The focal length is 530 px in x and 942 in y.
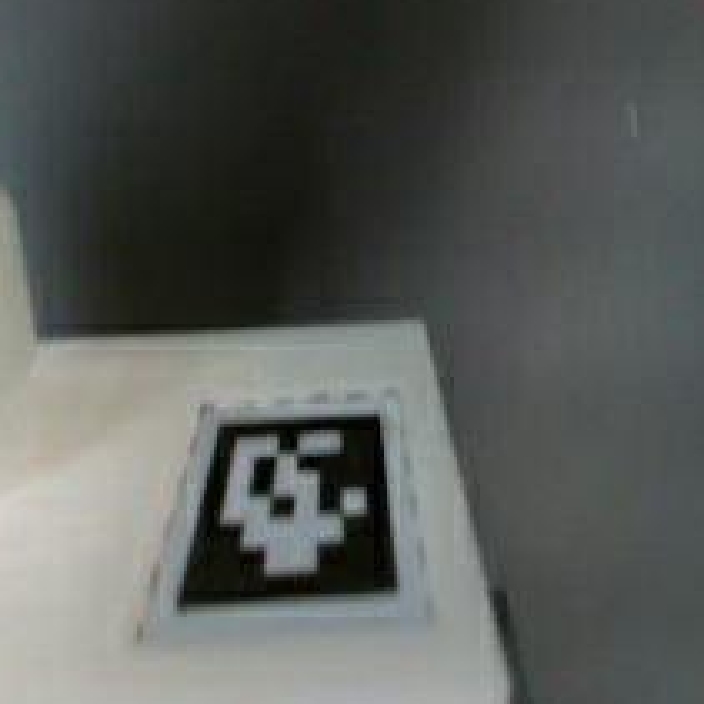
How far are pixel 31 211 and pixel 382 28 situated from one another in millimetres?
79

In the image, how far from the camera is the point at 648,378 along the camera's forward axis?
0.137 meters

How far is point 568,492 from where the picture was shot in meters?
0.143

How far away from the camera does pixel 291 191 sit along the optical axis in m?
0.118

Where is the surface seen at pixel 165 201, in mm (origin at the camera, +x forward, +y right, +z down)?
(116, -41, -19)

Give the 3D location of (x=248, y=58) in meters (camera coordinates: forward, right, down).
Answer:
(0.112, -0.022, -0.035)

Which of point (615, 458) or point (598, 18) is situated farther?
point (615, 458)

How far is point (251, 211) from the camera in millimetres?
118

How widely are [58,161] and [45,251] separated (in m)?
0.012

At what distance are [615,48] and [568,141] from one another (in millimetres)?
15

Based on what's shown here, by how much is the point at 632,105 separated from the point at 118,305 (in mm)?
120

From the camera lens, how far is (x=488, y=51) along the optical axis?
0.381 feet

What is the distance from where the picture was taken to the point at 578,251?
12.8 cm

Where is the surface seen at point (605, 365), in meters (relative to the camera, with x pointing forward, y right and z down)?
(0.135, 0.065, 0.002)

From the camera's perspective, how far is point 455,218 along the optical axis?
124 mm

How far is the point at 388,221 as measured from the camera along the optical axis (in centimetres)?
12.2

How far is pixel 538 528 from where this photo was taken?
144 millimetres

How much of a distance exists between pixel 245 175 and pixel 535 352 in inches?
2.95

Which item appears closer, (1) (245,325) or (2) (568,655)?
(1) (245,325)

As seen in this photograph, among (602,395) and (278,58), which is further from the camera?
(602,395)

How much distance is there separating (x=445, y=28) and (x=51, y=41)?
8.2 cm
